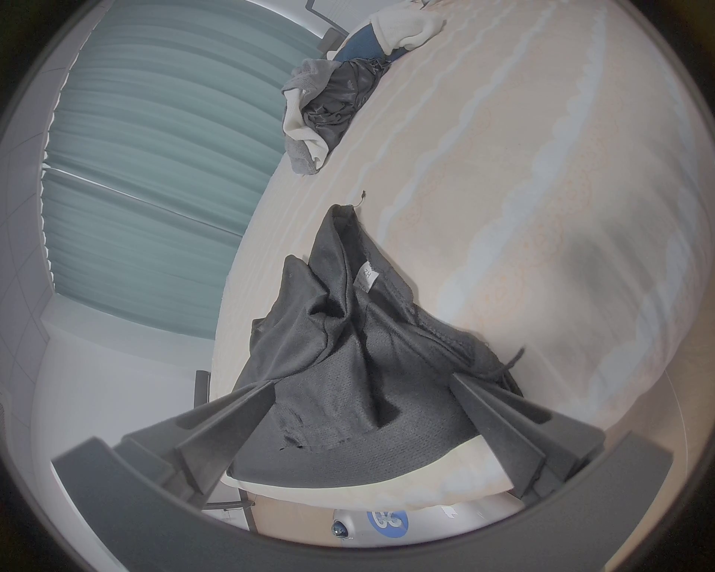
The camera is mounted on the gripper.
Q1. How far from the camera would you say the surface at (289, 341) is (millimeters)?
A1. 151 mm.

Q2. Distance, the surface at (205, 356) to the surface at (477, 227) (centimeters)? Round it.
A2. 286 cm.

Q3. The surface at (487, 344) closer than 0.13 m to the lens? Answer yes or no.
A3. Yes.

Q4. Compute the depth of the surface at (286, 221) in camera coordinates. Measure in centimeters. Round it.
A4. 37 cm.

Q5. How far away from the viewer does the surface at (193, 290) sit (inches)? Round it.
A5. 65 in.

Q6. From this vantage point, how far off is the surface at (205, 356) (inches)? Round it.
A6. 77 in.

